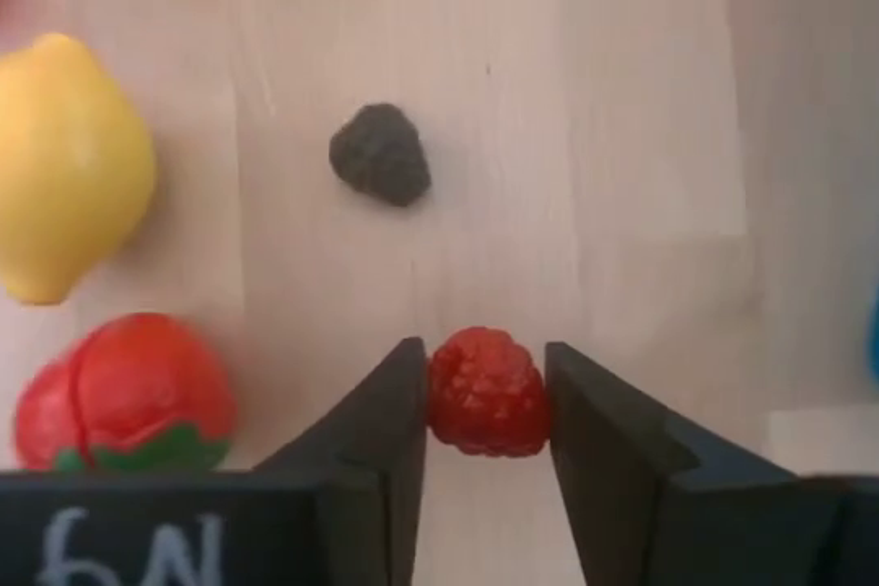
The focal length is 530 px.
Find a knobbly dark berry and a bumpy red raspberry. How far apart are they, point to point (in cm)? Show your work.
Knobbly dark berry: pixel (380, 153), depth ≈ 13.0 cm
Bumpy red raspberry: pixel (485, 393), depth ≈ 9.4 cm
Gap across the image ≈ 5.6 cm
Depth gap = 13.0 - 9.4 = 3.6 cm
Straight-line distance = √(gap across the image² + depth gap²) = √(5.6² + 3.6²) = 6.7 cm
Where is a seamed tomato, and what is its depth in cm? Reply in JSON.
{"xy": [126, 391], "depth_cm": 10.8}
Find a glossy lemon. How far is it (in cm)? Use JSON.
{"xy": [38, 166], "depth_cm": 11.0}
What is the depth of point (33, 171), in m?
0.110
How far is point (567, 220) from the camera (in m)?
0.149
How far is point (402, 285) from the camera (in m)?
0.148
